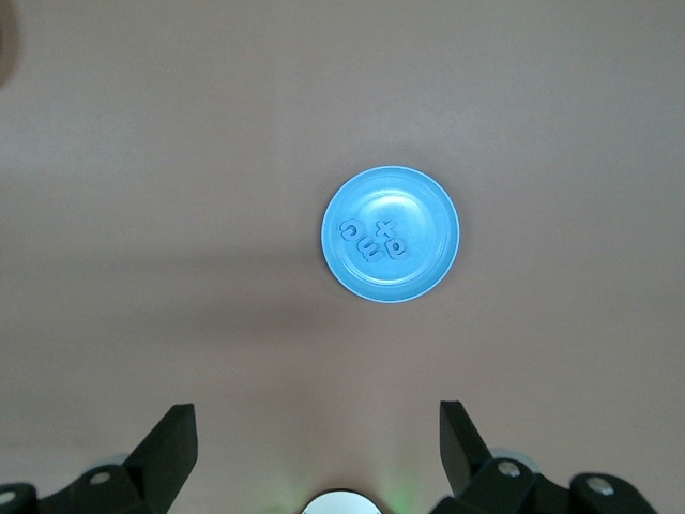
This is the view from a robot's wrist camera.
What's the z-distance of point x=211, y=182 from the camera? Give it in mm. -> 609
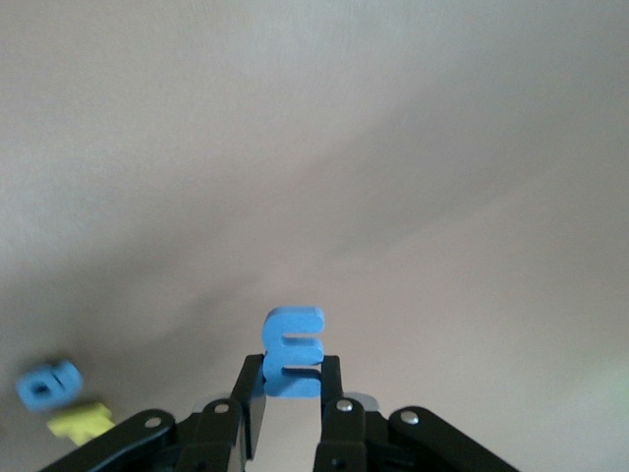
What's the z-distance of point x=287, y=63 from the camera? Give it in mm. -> 214
